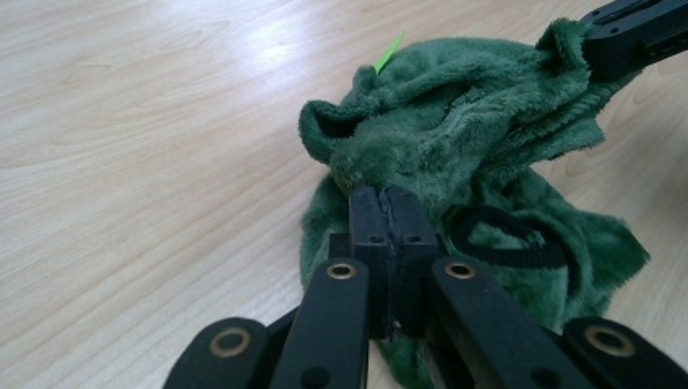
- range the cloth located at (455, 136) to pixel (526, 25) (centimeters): 29
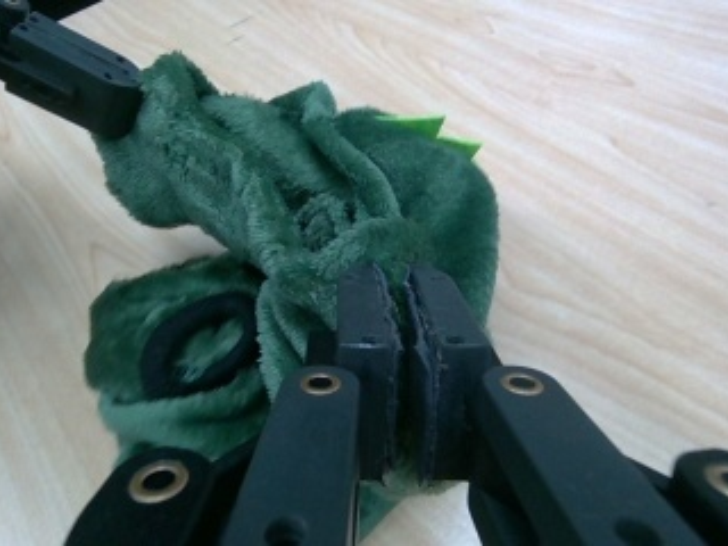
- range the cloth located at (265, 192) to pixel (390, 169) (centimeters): 4
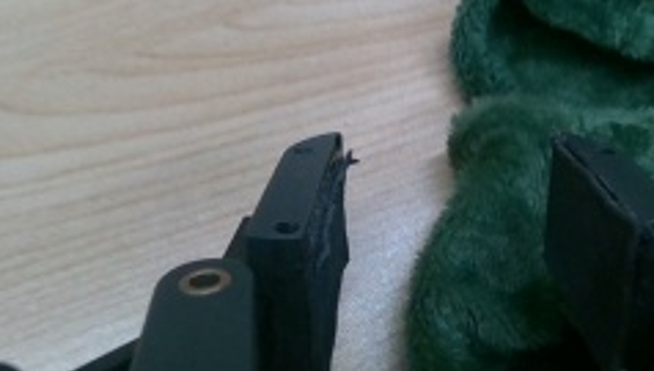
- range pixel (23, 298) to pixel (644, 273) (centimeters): 11
